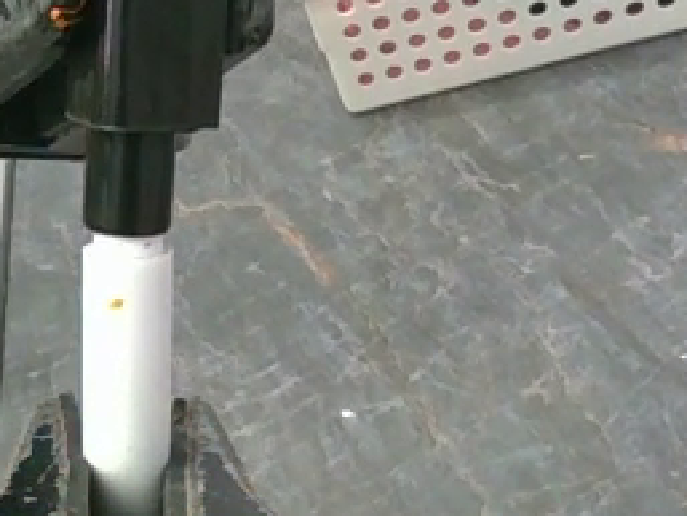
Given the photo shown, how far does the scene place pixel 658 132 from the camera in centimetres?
56.5

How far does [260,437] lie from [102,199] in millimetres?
382

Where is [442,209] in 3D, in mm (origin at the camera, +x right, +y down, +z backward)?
(44, -22, -562)

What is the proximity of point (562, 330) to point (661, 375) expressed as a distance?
0.044 metres

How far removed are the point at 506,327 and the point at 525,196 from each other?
0.081m

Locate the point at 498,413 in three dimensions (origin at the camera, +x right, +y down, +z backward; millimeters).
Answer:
(59, 61, -468)

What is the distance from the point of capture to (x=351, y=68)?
60.6 centimetres

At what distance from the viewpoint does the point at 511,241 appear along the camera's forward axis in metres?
0.535

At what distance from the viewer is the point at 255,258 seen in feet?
1.864

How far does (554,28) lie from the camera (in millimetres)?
601

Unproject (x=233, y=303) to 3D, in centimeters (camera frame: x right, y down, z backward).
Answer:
(-5.3, 2.2, -54.8)

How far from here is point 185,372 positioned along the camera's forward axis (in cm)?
52.3

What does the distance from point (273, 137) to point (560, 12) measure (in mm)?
158

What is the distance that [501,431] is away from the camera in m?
0.461

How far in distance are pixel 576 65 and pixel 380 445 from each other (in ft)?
0.809

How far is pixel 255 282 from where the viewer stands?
555 mm

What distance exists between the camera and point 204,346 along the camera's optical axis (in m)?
0.531
